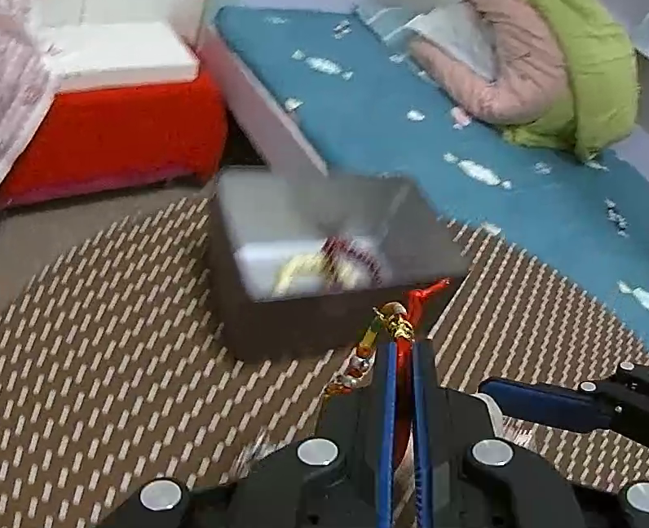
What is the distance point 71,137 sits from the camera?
42.01 inches

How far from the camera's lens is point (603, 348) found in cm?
38.4

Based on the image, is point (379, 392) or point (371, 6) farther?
point (371, 6)

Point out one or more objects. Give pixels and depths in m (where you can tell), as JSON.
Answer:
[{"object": "red stool", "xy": [116, 134], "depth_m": 1.141}, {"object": "blue bed", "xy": [483, 158], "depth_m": 1.192}, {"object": "red cord bracelet", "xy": [402, 319]}]

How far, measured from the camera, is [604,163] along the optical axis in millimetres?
1447

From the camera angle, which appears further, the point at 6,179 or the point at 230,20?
the point at 230,20

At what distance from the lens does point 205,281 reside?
12.73 inches

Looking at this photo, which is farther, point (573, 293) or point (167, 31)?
point (167, 31)

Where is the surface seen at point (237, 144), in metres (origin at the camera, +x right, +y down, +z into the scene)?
(-0.287, -0.381, 1.574)

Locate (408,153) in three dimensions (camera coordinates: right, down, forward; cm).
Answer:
(18.4, -24.8, 109.0)

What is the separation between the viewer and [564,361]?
36.1cm

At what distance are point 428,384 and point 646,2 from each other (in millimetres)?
1826

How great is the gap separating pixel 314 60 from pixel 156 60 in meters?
0.429

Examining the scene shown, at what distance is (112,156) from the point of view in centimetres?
118.0

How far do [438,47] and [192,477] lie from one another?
144.3 centimetres

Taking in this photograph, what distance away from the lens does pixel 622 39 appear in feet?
3.912

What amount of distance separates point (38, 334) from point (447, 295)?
25.3cm

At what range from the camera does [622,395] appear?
0.590 feet
